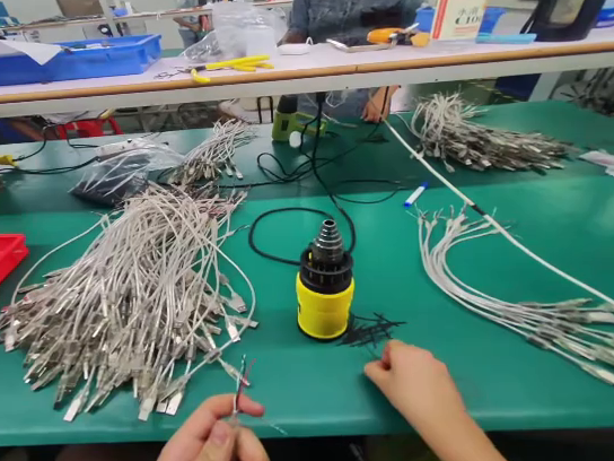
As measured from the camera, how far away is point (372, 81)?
52.0 centimetres

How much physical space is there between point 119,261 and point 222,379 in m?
0.292

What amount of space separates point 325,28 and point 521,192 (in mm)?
877

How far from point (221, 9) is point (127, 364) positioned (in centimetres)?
75.7

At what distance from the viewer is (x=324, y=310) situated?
52.9 cm

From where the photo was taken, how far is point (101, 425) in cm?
47.9

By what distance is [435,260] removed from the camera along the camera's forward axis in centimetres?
76.4

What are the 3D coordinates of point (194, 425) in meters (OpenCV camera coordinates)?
(-0.091, 0.196, 0.300)

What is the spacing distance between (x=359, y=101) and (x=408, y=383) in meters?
1.223

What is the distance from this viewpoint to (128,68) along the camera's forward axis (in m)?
0.515

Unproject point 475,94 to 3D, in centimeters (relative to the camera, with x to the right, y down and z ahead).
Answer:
(164.1, -181.2, 368.9)

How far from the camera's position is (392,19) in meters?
1.035

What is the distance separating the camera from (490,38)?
1.924ft

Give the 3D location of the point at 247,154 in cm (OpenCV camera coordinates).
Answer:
(-19.5, -32.6, 110.3)

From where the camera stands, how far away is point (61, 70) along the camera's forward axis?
487mm

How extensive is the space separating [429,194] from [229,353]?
66.3cm

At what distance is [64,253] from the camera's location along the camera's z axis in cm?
72.8

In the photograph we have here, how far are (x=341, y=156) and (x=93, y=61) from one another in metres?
0.750
